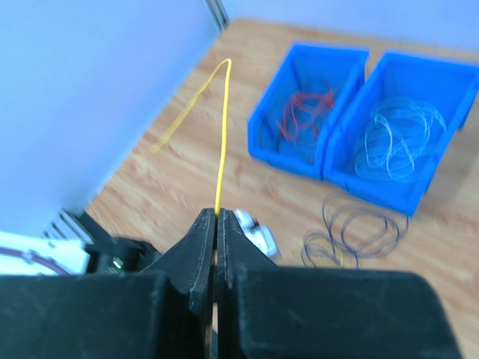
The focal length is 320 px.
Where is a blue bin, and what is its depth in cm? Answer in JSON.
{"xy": [317, 67], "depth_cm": 66.4}
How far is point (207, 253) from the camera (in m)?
0.09
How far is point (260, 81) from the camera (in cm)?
79.9
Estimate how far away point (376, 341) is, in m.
0.03
